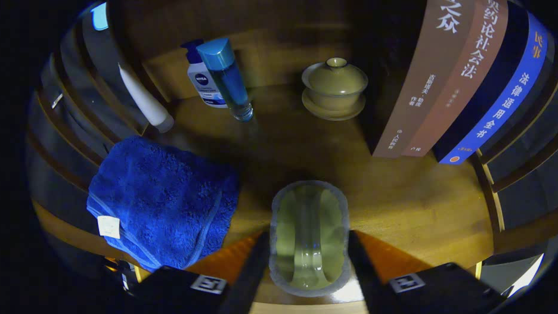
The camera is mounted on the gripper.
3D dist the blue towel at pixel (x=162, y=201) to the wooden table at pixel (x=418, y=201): 10.6 inches
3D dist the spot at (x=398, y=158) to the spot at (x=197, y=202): 9.0 inches
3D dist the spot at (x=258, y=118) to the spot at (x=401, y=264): 10.2 inches
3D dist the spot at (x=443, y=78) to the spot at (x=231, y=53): 8.1 inches
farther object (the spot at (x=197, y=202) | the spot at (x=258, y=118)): the spot at (x=258, y=118)
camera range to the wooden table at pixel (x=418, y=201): 6.8 inches
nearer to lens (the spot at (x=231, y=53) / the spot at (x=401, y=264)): the spot at (x=401, y=264)
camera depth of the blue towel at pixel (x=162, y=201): 6.3 inches
